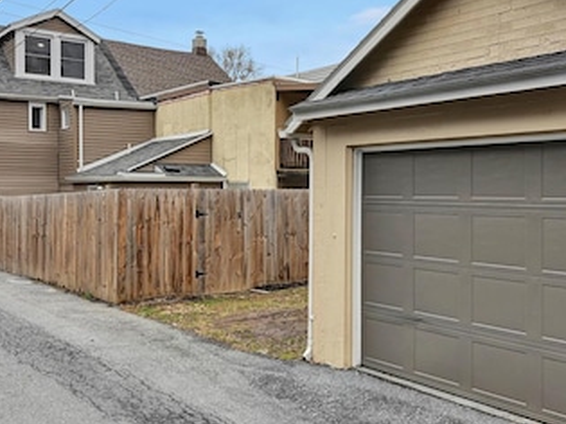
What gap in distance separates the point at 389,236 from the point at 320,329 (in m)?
1.37

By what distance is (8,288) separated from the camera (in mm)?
13325

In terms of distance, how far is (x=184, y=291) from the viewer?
38.1 ft

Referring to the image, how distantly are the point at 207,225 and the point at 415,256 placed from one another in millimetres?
6378

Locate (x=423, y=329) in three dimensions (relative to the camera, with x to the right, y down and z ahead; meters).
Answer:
(1.30, 1.08, 5.90)

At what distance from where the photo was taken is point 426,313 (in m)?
5.85

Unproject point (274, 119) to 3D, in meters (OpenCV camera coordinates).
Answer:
(-0.19, -2.21, 15.37)

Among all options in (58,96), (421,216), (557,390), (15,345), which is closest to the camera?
(557,390)

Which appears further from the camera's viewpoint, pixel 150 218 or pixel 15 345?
pixel 150 218

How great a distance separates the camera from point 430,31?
20.5ft

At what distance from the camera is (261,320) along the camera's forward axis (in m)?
9.45

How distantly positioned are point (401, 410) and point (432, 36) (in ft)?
11.6

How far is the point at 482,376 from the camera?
538 centimetres

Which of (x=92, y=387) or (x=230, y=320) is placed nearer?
(x=92, y=387)

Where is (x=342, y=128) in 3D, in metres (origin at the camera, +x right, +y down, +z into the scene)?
(0.62, -0.86, 6.58)

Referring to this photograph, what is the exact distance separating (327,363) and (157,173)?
10768mm

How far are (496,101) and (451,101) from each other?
389 mm

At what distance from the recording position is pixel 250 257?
40.2ft

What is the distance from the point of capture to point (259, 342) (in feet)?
26.6

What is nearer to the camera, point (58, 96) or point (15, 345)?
point (15, 345)

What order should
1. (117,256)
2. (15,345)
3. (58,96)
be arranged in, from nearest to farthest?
(15,345) < (117,256) < (58,96)

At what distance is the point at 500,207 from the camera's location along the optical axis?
5.16m

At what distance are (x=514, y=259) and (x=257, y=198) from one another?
7680 millimetres
